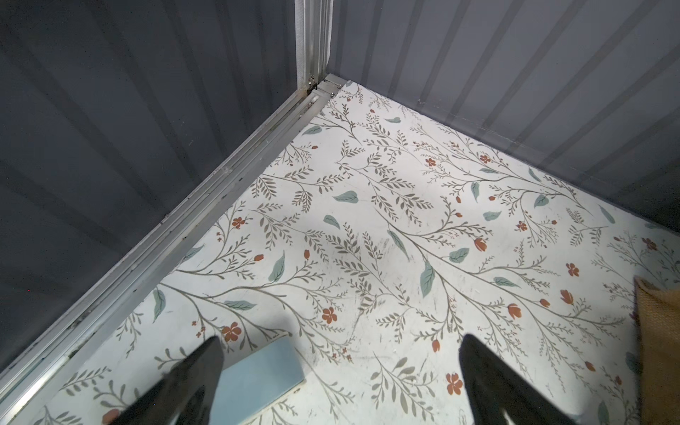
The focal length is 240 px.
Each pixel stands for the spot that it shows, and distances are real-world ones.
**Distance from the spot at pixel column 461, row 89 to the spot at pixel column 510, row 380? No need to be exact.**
407 mm

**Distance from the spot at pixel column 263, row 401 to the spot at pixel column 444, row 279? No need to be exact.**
204 mm

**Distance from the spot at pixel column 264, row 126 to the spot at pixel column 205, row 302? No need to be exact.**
271 mm

